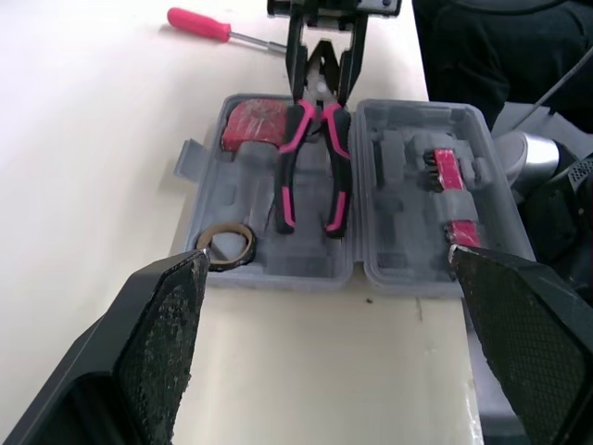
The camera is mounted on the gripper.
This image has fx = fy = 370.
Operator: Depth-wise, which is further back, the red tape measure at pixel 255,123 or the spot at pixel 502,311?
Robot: the red tape measure at pixel 255,123
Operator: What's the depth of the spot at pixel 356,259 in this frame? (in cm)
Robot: 24.1 centimetres
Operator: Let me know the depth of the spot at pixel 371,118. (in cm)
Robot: 33.3 centimetres
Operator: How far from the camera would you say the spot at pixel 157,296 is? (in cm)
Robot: 6.9 centimetres
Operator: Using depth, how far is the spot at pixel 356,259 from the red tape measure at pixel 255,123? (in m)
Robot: 0.158 metres
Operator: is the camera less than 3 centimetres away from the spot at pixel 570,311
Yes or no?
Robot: no
